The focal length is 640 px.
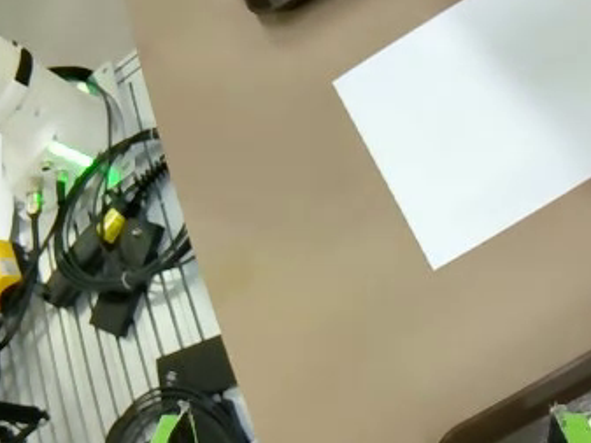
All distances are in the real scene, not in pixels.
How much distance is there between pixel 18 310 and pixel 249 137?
0.50m

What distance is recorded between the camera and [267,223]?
21.48 inches

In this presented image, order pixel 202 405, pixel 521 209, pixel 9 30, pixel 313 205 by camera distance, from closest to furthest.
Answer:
pixel 521 209 < pixel 313 205 < pixel 202 405 < pixel 9 30

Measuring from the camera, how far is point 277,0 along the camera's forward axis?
0.64 metres

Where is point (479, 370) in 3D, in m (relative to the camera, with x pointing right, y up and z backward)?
(0.126, -0.103, -0.416)

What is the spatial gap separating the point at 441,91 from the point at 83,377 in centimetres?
57.9

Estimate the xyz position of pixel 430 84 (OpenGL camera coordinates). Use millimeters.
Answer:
(112, 116, -517)

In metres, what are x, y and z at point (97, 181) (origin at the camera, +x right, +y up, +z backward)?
(-0.281, 0.057, -0.867)

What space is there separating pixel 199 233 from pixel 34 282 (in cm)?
41.7

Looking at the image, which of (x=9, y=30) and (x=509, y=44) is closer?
(x=509, y=44)

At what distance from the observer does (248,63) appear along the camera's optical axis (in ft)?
2.06

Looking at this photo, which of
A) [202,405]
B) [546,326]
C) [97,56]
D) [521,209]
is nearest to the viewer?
[546,326]

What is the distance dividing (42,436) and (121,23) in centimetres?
184.6

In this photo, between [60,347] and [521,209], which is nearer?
[521,209]

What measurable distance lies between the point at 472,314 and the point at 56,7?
106.07 inches

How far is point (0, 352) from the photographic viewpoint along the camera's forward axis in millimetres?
889

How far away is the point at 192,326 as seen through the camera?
729mm

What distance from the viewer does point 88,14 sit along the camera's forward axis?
2.44m

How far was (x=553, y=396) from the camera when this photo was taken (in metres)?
0.37

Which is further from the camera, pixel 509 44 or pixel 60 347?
pixel 60 347

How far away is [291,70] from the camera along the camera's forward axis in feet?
1.96

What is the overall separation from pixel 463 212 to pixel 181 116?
0.32 m

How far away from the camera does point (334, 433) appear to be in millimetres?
450
